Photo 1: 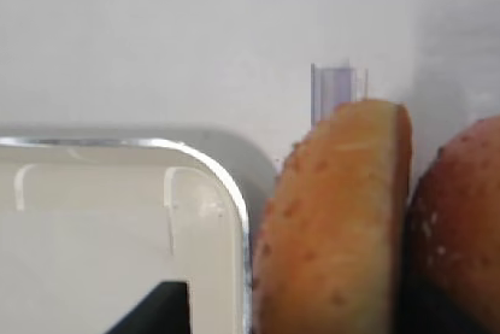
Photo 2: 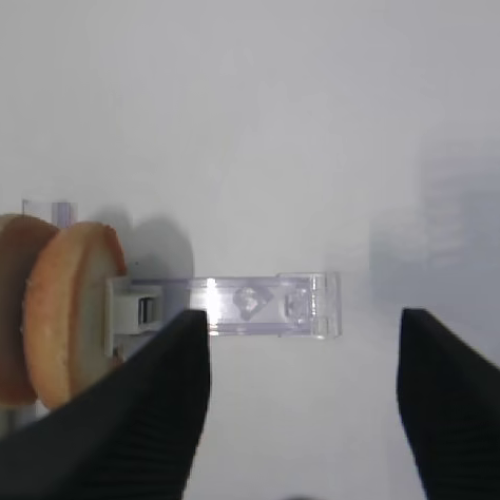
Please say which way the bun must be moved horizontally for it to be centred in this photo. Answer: right
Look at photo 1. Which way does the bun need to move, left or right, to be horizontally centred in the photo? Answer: left
